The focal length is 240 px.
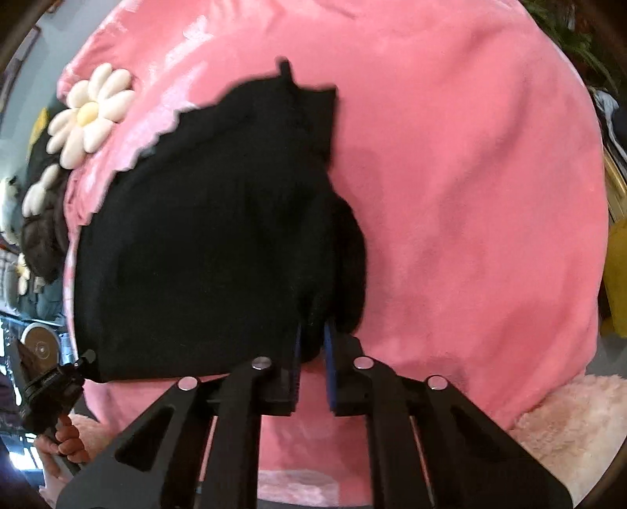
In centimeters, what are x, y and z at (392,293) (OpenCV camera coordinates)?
(4.1, 2.1, 12.1)

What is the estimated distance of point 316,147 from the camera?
0.515 ft

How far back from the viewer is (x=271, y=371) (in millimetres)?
79

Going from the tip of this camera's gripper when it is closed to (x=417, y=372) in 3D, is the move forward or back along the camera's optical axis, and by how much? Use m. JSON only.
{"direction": "back", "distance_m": 0.023}

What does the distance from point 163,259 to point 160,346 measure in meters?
0.068

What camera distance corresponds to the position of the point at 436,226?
12.2 cm

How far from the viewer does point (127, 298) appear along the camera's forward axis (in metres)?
0.168

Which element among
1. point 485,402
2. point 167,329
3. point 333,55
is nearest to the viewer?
point 485,402

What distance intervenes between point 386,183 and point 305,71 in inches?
6.83

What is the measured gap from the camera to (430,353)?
10.6cm

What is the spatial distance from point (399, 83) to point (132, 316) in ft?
1.006

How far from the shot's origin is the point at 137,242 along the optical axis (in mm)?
173

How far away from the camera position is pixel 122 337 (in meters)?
0.160

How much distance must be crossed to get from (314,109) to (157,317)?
0.672 ft

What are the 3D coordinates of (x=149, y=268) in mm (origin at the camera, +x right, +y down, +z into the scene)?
(-135, 12, 165)

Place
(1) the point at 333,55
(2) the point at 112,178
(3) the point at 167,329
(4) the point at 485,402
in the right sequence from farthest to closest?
(2) the point at 112,178 → (1) the point at 333,55 → (3) the point at 167,329 → (4) the point at 485,402

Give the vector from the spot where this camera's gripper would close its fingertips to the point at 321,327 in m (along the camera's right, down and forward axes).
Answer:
(0.002, 0.000, -0.013)

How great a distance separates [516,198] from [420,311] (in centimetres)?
9.4

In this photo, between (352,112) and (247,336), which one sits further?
(352,112)

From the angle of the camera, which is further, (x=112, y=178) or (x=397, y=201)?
(x=112, y=178)

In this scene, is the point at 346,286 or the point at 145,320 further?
the point at 145,320

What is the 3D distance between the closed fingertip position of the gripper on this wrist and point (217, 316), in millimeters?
62

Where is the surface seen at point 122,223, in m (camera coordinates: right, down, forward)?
(-0.198, -0.031, 0.190)

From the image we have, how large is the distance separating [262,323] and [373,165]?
11.8 centimetres

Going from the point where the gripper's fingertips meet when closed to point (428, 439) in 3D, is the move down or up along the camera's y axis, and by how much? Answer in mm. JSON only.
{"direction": "down", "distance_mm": 21}

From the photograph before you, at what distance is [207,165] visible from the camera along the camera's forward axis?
0.172 metres

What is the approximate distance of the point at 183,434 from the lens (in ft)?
0.152
